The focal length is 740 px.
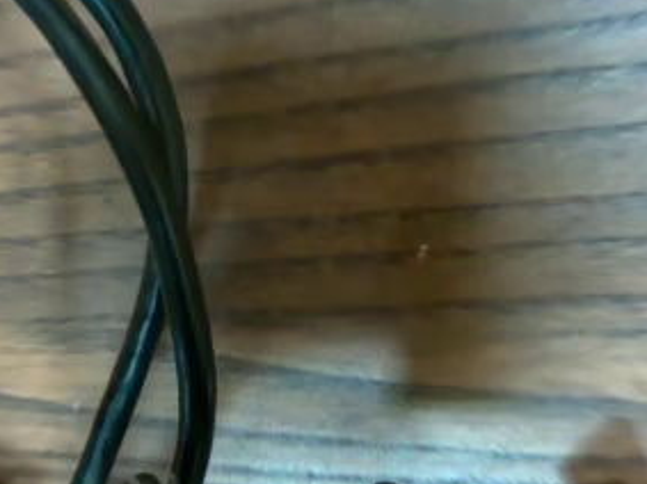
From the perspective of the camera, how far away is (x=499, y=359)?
0.11m

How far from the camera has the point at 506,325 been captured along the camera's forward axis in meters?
0.11

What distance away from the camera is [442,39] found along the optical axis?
3.93 inches

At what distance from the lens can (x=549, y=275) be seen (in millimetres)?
105

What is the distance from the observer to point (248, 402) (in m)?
0.12

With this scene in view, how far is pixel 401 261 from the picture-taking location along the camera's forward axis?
0.11 m

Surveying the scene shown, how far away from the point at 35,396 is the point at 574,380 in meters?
0.09

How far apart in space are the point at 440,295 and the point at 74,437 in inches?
2.56

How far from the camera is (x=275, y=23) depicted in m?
0.10

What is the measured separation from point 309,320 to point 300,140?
2.7 cm

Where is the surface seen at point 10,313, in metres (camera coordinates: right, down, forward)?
(-0.051, 0.012, 0.118)

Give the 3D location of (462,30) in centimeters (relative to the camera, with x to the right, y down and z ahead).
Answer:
(1.8, -2.8, 9.9)

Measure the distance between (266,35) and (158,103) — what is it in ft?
0.06

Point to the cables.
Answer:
(165, 295)

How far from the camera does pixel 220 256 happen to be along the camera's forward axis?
111 mm
